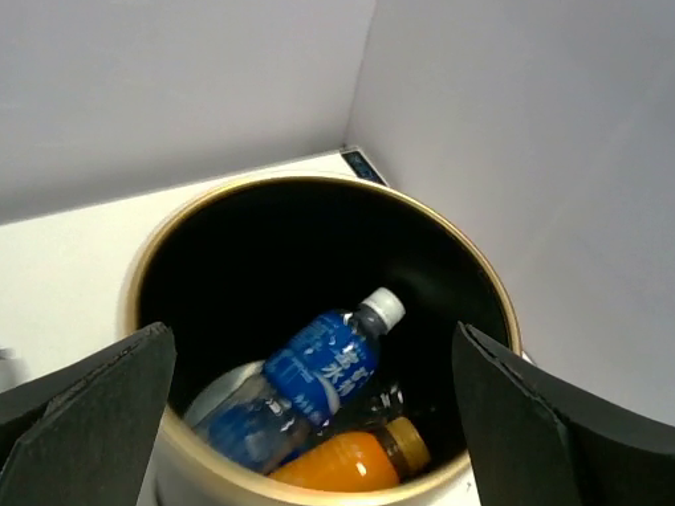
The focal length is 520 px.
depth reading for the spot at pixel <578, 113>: 50.7 cm
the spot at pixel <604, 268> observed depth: 52.2 cm
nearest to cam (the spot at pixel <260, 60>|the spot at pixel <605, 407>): the spot at pixel <605, 407>
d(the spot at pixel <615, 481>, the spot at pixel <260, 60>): 70.0 cm
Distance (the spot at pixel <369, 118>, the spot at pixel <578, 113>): 35.4 cm
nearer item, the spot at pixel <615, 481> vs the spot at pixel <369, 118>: the spot at pixel <615, 481>
